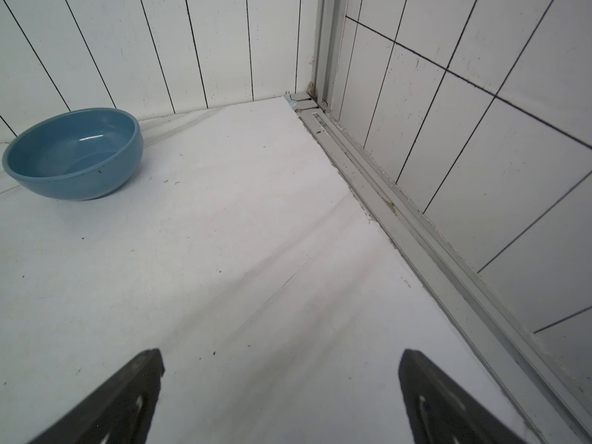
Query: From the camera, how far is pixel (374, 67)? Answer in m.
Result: 0.343 m
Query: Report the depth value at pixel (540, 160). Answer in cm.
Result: 20.5 cm
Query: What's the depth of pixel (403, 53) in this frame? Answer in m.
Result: 0.300 m
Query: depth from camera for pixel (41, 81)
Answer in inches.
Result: 11.6 in
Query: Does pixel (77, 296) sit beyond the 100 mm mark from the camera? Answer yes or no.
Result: yes
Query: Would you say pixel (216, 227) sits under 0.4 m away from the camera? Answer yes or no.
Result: yes
